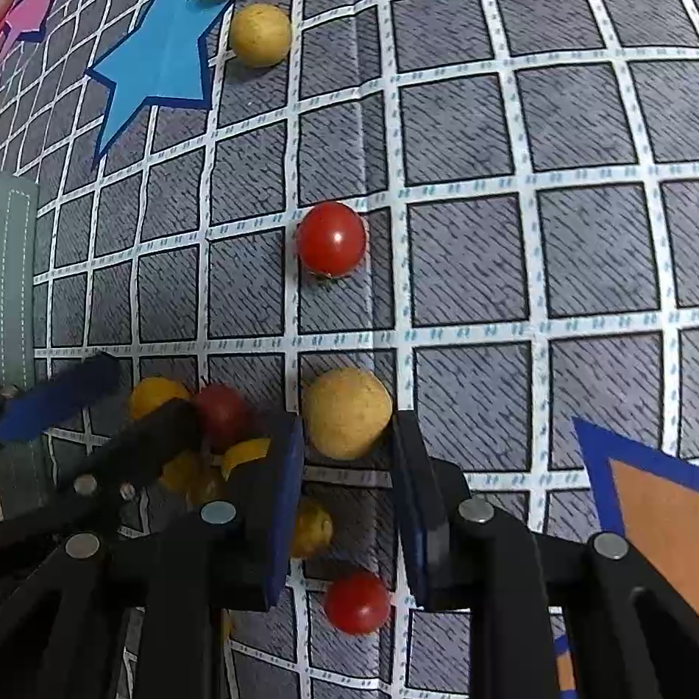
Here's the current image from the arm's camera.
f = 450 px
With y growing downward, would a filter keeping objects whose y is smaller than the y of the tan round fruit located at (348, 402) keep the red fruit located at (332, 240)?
Yes.
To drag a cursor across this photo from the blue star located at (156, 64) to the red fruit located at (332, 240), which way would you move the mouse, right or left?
Right.
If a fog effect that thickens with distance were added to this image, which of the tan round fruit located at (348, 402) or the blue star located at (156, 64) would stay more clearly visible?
The tan round fruit.
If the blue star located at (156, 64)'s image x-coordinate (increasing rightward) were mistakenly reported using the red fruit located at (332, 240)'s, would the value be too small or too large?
Too large.
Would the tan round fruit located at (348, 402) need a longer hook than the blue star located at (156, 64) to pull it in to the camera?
No.
